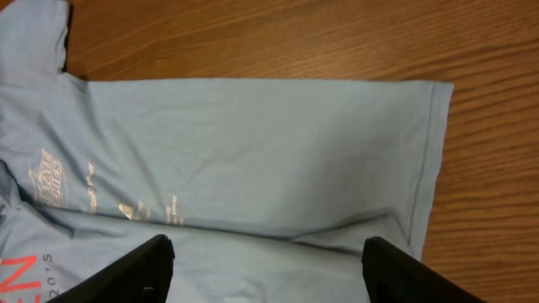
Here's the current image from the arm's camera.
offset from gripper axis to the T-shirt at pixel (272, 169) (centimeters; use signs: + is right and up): (+0.4, -6.6)
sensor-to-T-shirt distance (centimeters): 28.7
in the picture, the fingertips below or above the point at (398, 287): above
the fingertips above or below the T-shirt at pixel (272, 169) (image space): below
